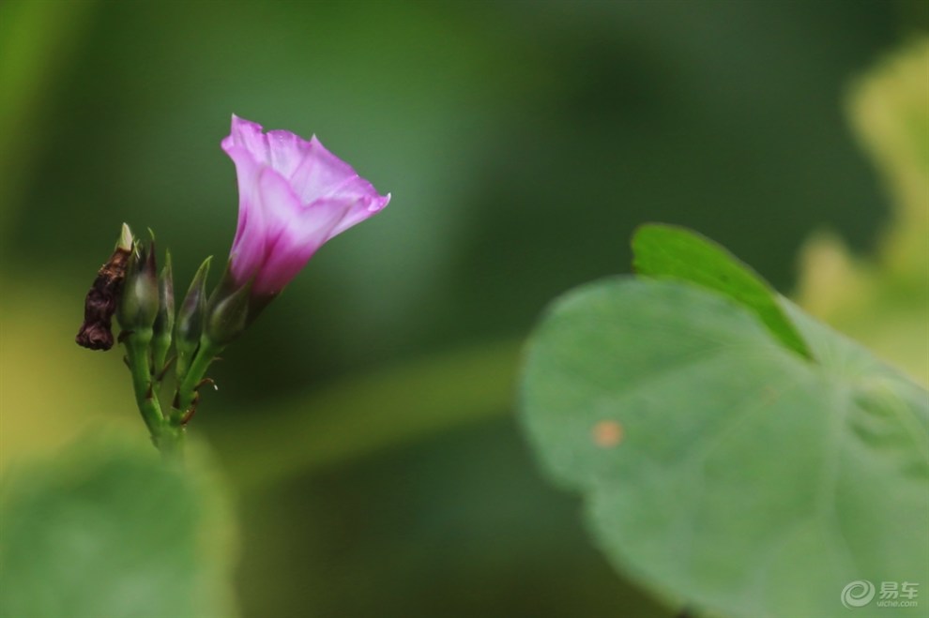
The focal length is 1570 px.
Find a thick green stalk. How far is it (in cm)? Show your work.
Location: (150, 398)
Opposite edges: (130, 333), (173, 459)
Size in pixels = √((173 - 130)² + (459 - 333)²) = 133 px
True size ≈ 1.3 cm
Distance = focal length × true size / size in pixels = 1570 × 1.3 / 133 = 15.3 cm
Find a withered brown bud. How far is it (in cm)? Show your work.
Location: (105, 298)
Opposite edges: (89, 348), (127, 227)
Size in pixels = √((127 - 89)² + (348 - 227)²) = 127 px
True size ≈ 1.3 cm
Distance = focal length × true size / size in pixels = 1570 × 1.3 / 127 = 16.1 cm
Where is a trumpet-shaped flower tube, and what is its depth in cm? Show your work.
Location: (288, 203)
Opposite edges: (266, 295), (305, 140)
Size in pixels = √((305 - 266)² + (295 - 140)²) = 160 px
True size ≈ 1.6 cm
Distance = focal length × true size / size in pixels = 1570 × 1.6 / 160 = 15.7 cm
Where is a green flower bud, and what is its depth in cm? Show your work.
Location: (190, 319)
Opposite edges: (178, 378), (206, 258)
Size in pixels = √((206 - 178)² + (378 - 258)²) = 123 px
True size ≈ 1.2 cm
Distance = focal length × true size / size in pixels = 1570 × 1.2 / 123 = 15.3 cm
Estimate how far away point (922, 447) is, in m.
0.127
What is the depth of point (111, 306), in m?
0.157
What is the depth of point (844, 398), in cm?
12.5
